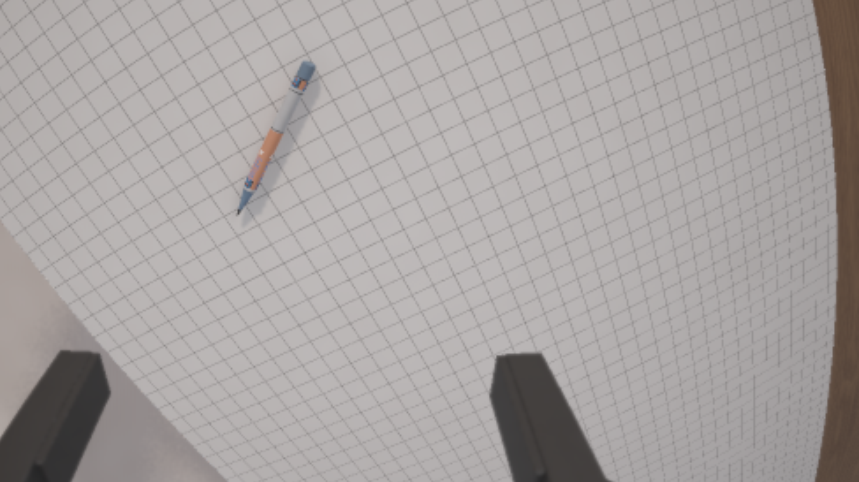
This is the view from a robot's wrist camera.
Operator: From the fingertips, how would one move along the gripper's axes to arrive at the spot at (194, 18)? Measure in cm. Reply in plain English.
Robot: Shift 7.1 centimetres to the left, 5.1 centimetres up and 23.3 centimetres forward.
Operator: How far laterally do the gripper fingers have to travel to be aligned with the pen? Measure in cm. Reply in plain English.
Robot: Roughly 2.7 centimetres to the left.
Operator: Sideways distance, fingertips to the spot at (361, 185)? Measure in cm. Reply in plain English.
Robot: Close to 2.0 centimetres to the right.
